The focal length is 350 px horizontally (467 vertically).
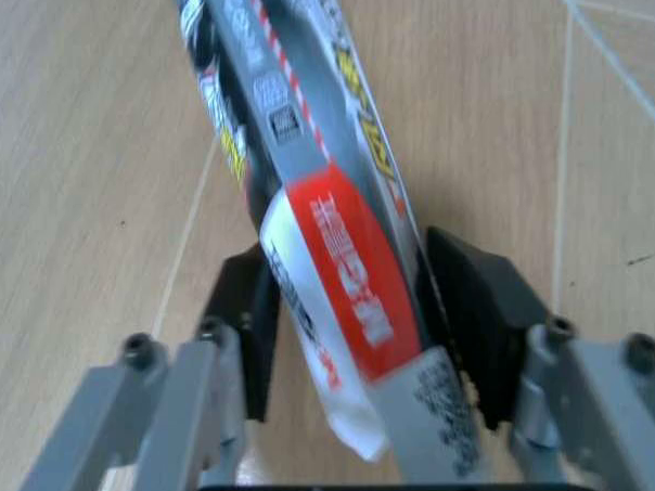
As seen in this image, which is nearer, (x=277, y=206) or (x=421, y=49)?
(x=277, y=206)

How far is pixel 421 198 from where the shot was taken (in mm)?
136

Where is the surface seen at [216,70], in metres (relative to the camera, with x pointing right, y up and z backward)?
(-0.033, 0.039, -0.102)

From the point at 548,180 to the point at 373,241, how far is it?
0.09 metres

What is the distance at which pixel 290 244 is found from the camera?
0.10 metres

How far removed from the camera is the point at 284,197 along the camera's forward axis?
97 millimetres

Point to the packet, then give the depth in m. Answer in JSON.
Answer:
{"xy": [324, 248], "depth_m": 0.097}

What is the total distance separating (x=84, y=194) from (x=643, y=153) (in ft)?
0.74

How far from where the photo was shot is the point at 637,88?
5.85 inches

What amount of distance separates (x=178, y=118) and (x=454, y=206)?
117mm

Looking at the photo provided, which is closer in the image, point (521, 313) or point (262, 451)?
point (521, 313)

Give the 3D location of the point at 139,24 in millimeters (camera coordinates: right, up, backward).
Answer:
(-87, 77, -158)

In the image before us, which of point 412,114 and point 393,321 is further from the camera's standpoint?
point 412,114

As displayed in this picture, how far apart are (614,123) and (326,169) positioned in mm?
130

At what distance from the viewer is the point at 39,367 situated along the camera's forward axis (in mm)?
122

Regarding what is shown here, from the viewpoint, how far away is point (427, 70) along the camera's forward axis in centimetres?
15.1

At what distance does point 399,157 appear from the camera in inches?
5.55

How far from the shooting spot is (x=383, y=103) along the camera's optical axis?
0.15 metres
